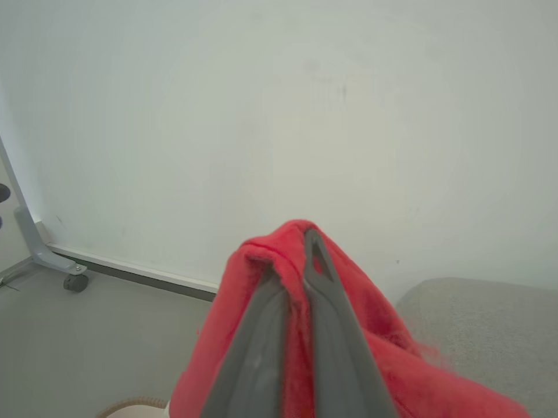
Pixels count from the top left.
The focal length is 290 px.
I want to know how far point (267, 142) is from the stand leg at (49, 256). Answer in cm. 81.7
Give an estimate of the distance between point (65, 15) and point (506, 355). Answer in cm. 100.2
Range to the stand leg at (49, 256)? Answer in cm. 92.6
